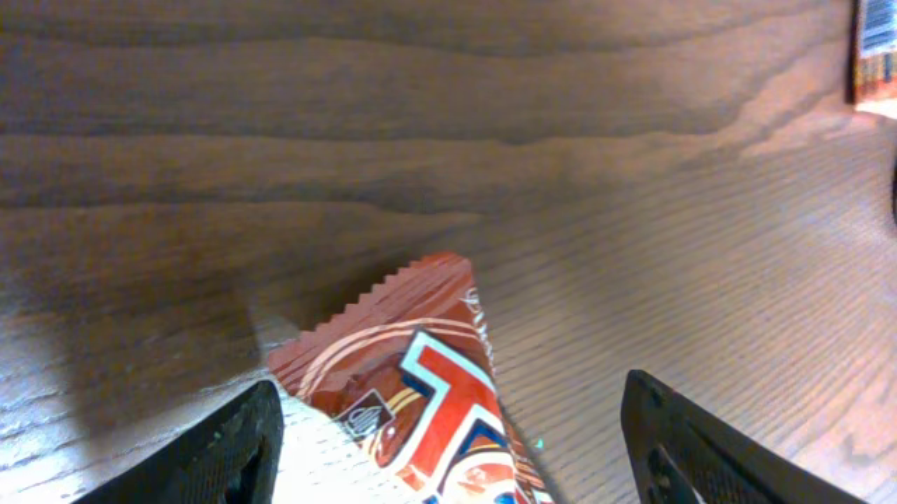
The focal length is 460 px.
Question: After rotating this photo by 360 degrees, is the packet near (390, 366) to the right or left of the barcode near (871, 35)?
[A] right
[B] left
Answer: B

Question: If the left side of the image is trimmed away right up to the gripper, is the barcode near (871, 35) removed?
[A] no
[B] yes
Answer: A

